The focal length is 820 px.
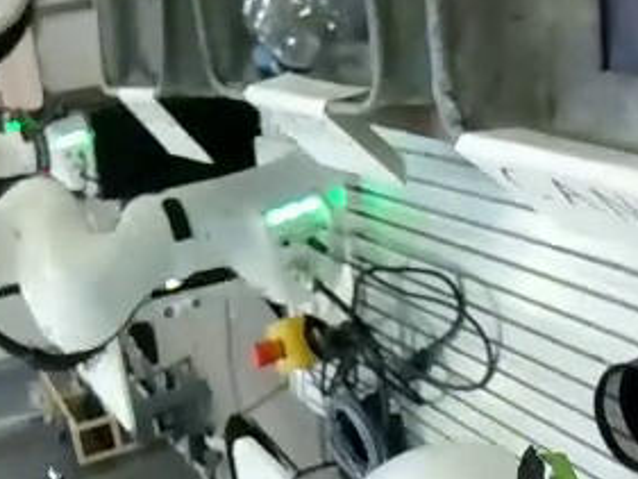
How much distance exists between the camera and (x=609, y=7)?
42.9 cm

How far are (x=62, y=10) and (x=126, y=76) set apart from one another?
4.269 ft

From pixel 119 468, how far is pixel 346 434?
402.5cm

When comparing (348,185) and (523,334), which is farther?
(348,185)

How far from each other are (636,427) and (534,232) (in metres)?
0.232

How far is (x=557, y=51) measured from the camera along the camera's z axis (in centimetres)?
44.9

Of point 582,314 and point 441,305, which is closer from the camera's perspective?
point 582,314

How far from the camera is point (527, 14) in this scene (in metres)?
0.447

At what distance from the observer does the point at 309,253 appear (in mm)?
1056

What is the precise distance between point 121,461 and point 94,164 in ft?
10.644

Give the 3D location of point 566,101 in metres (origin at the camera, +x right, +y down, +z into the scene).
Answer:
(0.141, -0.079, 0.454)

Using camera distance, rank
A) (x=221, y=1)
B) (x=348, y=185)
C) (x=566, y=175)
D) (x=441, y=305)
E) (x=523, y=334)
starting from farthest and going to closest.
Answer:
(x=348, y=185), (x=441, y=305), (x=523, y=334), (x=221, y=1), (x=566, y=175)

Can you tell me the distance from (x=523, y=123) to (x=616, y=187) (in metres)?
0.132

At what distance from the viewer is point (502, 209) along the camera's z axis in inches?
30.74

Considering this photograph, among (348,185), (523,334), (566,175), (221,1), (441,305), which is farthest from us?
(348,185)

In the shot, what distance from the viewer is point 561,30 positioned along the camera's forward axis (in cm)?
44.5

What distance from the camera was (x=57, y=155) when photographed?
2054 millimetres

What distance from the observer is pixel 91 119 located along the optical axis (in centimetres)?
199.4

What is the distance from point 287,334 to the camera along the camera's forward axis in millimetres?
1152

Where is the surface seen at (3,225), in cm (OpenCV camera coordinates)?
(-36.5, -1.9, 91.4)

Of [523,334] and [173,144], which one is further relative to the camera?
[173,144]

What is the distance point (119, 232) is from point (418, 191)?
1.145 feet

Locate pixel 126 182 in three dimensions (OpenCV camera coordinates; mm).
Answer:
(-493, -149, 2086)
